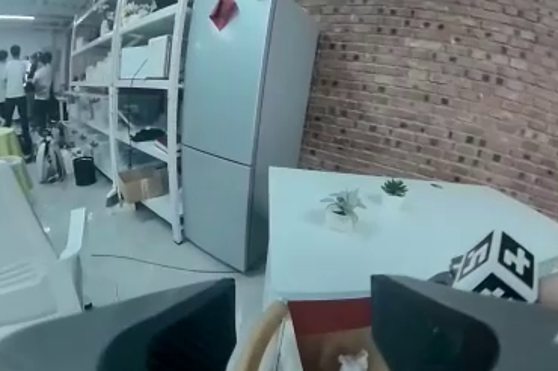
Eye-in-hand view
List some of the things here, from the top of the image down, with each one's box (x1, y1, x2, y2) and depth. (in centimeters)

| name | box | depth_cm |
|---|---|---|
| white storage box | [119, 36, 170, 80] | 120.3 |
| black trash can | [72, 155, 97, 186] | 171.4 |
| cardboard box | [118, 167, 167, 202] | 136.2 |
| small potted plant | [382, 179, 409, 210] | 59.0 |
| small potted plant | [321, 190, 365, 232] | 45.7 |

